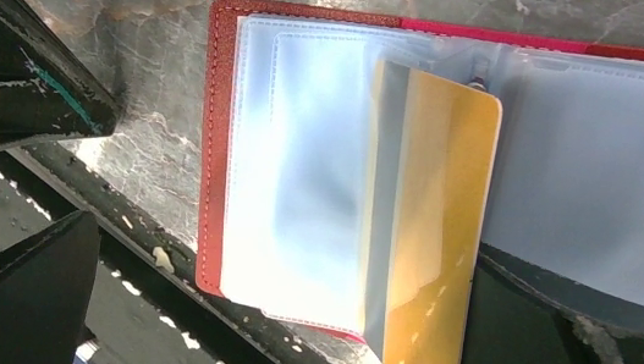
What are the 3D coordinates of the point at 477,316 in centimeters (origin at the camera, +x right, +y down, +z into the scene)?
(3.0, 2.6, 10.9)

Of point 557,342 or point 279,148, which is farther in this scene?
point 279,148

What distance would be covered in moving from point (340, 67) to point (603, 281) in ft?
0.29

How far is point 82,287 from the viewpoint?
0.13 meters

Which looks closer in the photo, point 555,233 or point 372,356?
point 555,233

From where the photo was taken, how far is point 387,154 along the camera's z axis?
0.14m

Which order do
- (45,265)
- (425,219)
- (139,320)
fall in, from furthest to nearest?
(139,320), (425,219), (45,265)

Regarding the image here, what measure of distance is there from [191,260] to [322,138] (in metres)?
0.08

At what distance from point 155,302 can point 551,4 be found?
17.5 centimetres

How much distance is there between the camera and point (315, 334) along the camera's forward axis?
0.631ft

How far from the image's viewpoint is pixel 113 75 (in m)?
0.18

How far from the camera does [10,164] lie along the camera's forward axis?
0.22 m

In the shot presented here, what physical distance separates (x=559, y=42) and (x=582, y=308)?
0.07m

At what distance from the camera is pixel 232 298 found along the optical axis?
18.7 cm

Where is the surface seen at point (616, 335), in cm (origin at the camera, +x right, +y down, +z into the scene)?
(3.5, 1.8, 6.9)

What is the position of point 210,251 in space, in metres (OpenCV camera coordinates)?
(-0.040, 0.024, 0.185)

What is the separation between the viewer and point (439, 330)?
0.12 metres

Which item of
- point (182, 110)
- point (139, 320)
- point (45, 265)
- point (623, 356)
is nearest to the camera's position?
point (623, 356)

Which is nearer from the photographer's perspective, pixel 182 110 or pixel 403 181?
pixel 403 181

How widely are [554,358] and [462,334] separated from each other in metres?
0.03

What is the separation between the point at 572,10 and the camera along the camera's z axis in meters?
0.13

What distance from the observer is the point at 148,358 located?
0.735 ft
